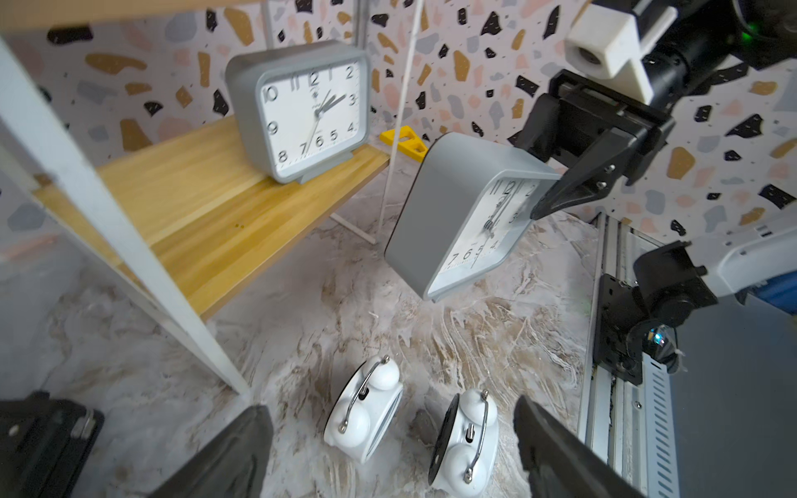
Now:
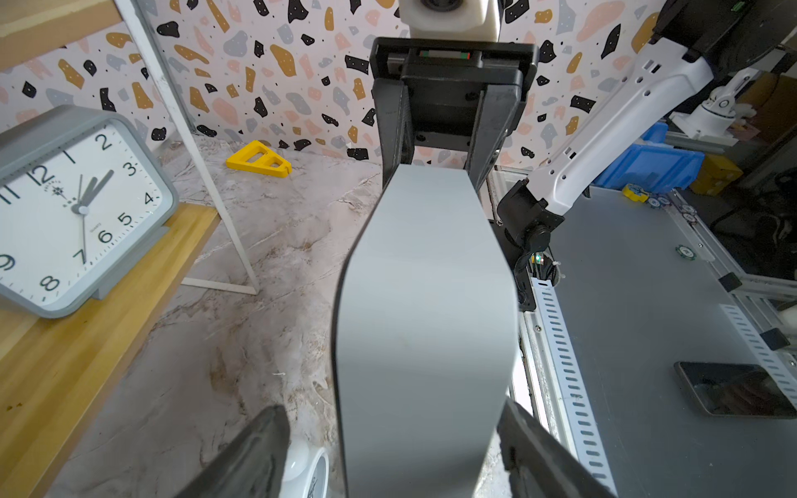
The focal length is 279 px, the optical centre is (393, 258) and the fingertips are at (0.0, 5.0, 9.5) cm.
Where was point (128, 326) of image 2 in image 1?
[312, 210]
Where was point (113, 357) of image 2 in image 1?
[297, 228]
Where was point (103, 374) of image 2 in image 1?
[289, 235]
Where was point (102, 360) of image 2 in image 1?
[291, 225]
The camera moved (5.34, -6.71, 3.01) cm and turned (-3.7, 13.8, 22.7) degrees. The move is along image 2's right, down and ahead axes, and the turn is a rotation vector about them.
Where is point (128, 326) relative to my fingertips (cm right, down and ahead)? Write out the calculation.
Match in image 1: (312, 210)
Lens distortion: small, but non-square pixels can throw off triangulation
Estimated depth ≈ 22.7 cm
Right of the camera ≈ -21.6 cm
Down from the camera ≈ 5.1 cm
From the fingertips = (right, down, depth) − fingertips = (-21.6, 5.1, 22.7) − (0.0, 5.0, 9.5) = (-21.6, 0.1, 13.2) cm
Between the fingers? no
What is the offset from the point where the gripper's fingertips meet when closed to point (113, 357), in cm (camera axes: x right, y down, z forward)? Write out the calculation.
Match in image 1: (297, 228)
Lens distortion: small, but non-square pixels can throw off triangulation
Estimated depth ≈ 21.2 cm
Right of the camera ≈ -21.4 cm
Down from the camera ≈ 7.0 cm
From the fingertips = (right, down, depth) − fingertips = (-21.4, 7.0, 21.2) − (0.0, 5.0, 9.5) = (-21.4, 2.0, 11.7) cm
Between the fingers? no
